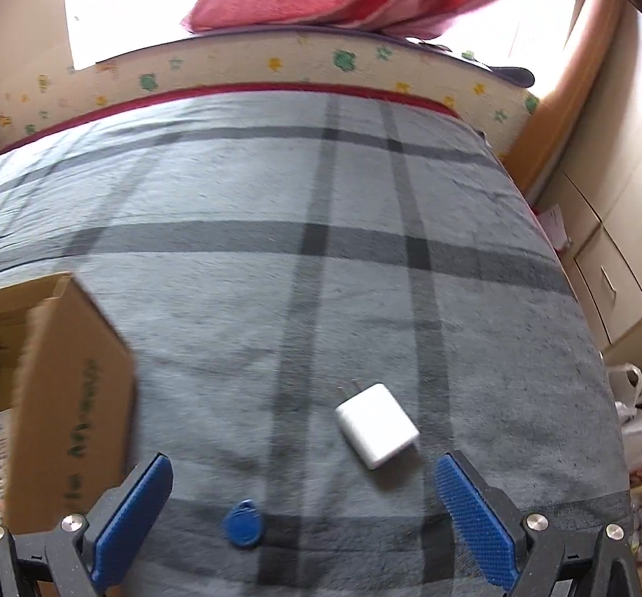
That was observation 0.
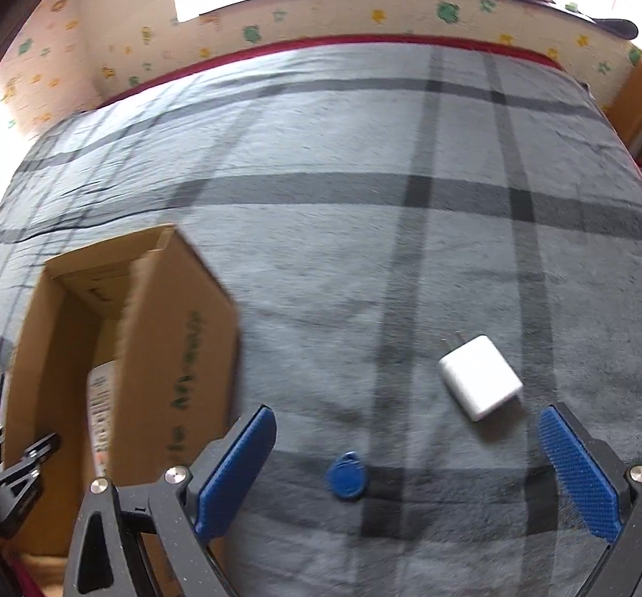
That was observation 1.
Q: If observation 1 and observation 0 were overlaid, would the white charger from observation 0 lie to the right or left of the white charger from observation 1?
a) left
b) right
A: a
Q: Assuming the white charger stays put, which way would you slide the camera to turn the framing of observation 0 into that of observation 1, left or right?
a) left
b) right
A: a
